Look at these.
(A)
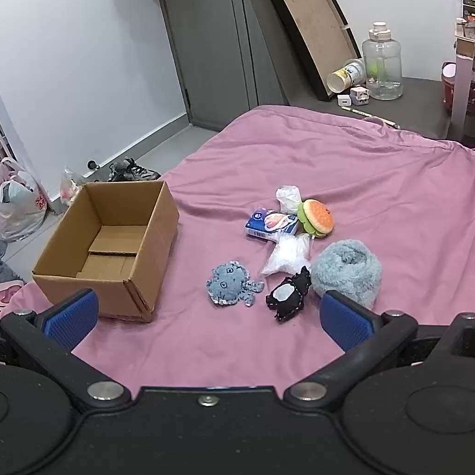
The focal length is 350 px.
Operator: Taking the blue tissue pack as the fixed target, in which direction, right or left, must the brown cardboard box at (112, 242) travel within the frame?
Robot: Right
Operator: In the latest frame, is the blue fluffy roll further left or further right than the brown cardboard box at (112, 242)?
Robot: Right
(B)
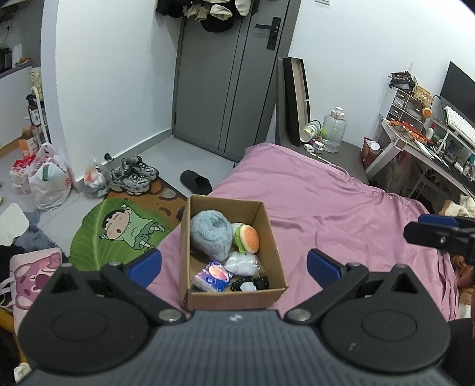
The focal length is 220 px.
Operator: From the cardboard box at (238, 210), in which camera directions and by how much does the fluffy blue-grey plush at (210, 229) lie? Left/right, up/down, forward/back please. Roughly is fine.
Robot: Left: 5 cm, down: 3 cm, back: 6 cm
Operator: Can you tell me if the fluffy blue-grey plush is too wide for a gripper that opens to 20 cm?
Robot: Nope
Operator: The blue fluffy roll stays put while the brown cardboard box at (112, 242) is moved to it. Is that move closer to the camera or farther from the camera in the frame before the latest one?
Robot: Closer
